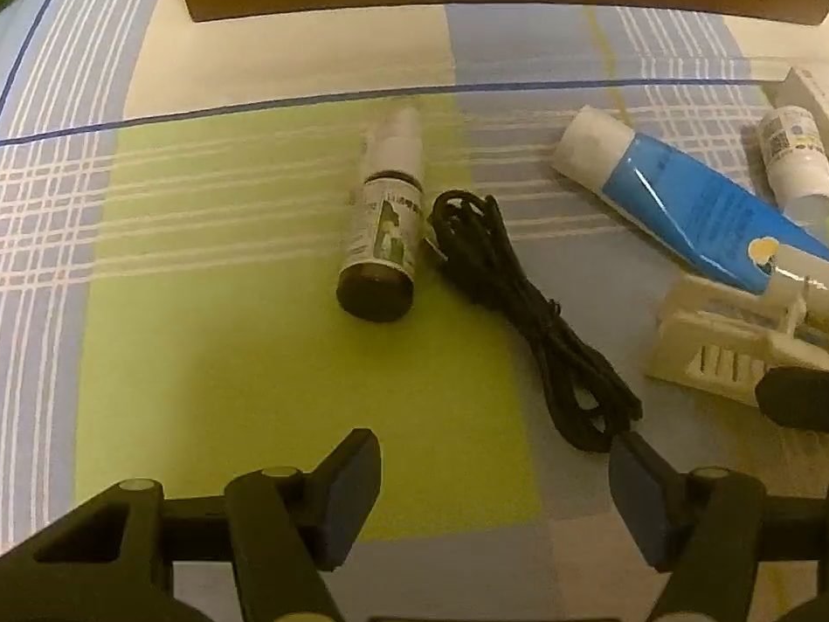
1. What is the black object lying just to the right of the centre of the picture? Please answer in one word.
Cable
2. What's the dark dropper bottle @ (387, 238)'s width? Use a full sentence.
The real width of the dark dropper bottle @ (387, 238) is roughly 2.4 cm.
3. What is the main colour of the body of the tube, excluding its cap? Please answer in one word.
Blue
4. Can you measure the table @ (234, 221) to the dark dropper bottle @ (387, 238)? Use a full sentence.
The Euclidean distance from the table @ (234, 221) to the dark dropper bottle @ (387, 238) measures 6.6 cm.
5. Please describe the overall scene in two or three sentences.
Several small items, including a bottle, a bundled cable, a tube and a pale plastic object, lie on a surface covered by a patterned cloth with checks and stripes. The dark jaws of a gripper extend into the view from the bottom of the picture. More items are partly visible along the right side, and the edge of a brown object appears at the top.
